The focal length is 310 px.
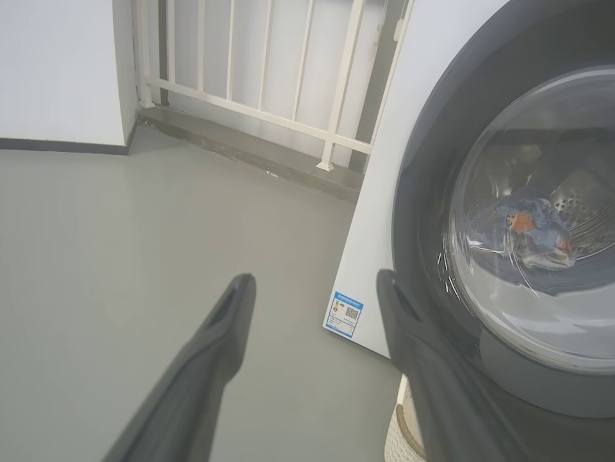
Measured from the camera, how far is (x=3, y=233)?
2.857 feet

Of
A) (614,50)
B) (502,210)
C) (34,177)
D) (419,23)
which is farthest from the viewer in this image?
(34,177)

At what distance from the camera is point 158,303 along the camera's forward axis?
0.738 m

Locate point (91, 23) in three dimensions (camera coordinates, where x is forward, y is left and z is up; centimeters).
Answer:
(121.4, 80.8, 77.9)

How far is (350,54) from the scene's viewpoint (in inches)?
48.72

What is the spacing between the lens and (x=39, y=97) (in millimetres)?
1300

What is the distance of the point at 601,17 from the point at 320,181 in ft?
3.806

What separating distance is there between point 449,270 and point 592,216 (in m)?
0.240

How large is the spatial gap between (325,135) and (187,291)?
95.3 cm

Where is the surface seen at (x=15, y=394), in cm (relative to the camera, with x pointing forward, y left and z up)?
(50.3, 47.9, -26.8)

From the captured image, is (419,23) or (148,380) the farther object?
(148,380)

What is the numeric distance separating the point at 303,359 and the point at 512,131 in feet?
1.864

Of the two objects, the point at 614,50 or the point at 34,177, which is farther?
the point at 34,177

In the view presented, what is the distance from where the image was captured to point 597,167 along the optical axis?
43.5cm

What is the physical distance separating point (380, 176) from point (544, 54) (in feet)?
0.867

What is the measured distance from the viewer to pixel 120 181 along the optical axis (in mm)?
1250

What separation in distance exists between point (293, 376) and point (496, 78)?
0.608m

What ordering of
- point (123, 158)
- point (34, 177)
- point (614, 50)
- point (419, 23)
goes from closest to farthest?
1. point (614, 50)
2. point (419, 23)
3. point (34, 177)
4. point (123, 158)

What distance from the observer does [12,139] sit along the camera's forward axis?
1.349 metres

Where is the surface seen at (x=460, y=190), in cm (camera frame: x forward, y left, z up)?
(48.9, -24.4, 6.3)

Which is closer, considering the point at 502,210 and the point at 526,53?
the point at 526,53

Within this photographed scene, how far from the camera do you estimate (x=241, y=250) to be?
98.1 cm

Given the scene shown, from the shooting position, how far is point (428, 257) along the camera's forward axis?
0.513 meters
